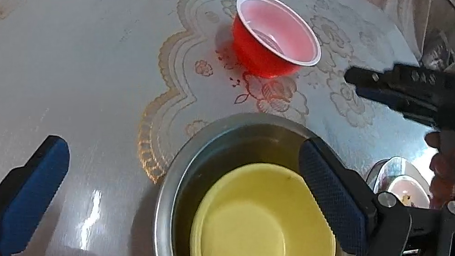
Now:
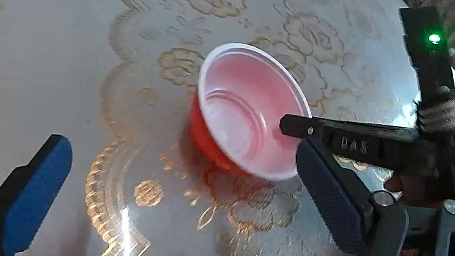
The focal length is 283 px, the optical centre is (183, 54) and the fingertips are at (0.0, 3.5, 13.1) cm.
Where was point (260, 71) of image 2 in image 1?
[286, 20]
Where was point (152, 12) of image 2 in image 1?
out of view
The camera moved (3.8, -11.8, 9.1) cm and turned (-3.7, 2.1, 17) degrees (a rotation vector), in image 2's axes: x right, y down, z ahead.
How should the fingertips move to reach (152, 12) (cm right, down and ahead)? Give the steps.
In image 1: out of view, so can't triangulate
Depth ≈ 35.6 cm
Right of the camera = (x − centre x) × depth ÷ focal length = (152 − 183) × 35.6 ÷ 283 = -3.9 cm
Down from the camera = (y − centre y) × depth ÷ focal length = (12 − 54) × 35.6 ÷ 283 = -5.3 cm
From the fingertips = (right, down, depth) − fingertips = (-3.9, -5.3, 35.6) − (0.0, 3.5, 13.1) = (-3.9, -8.8, 22.5) cm
Would closing now pinch that exact spot? no
